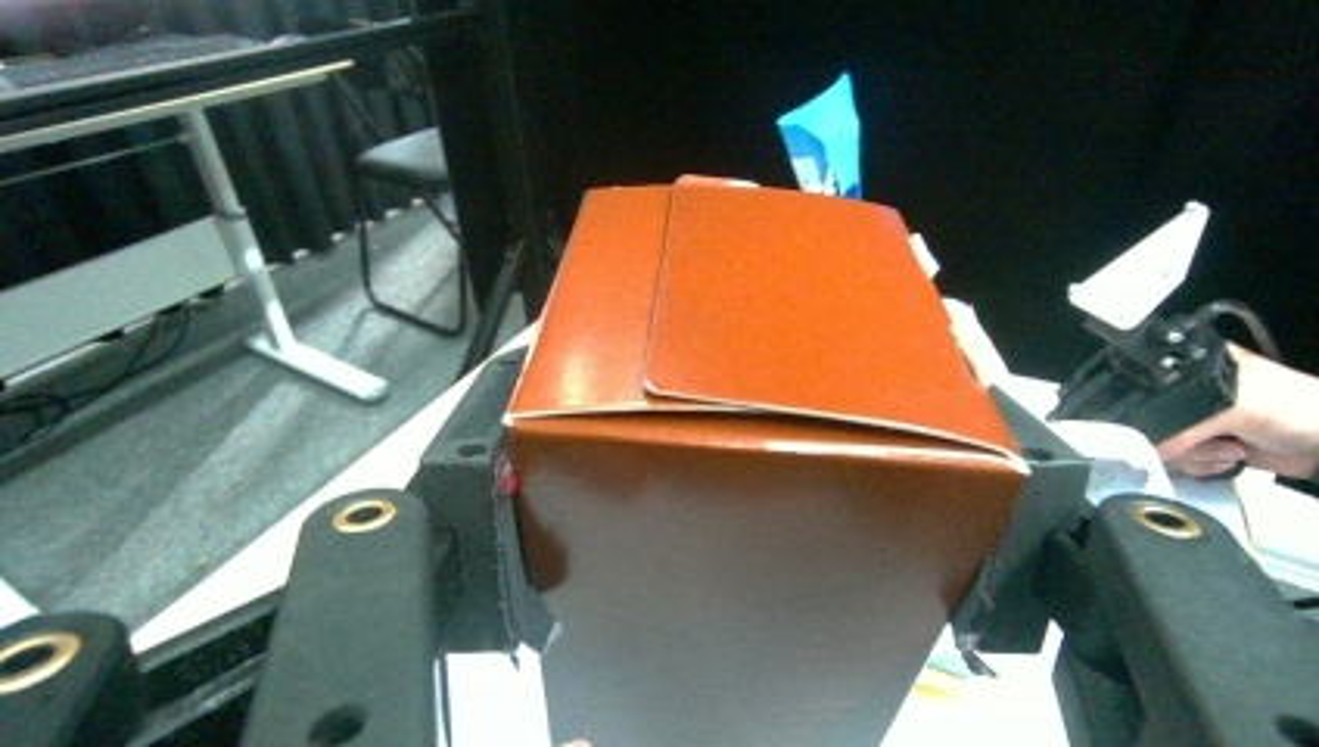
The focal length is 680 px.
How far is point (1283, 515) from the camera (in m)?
0.433
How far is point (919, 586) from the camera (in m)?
0.081
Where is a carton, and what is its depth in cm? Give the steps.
Position in the image: (773, 468)
Endpoints: (515, 467), (1022, 460)
Size in pixels = sqrt((1022 - 515)**2 + (467 - 460)**2) = 507 px
True size ~ 5.4 cm
Distance = focal length * true size / size in pixels = 680 * 5.4 / 507 = 7.2 cm
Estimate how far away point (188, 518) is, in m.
1.317
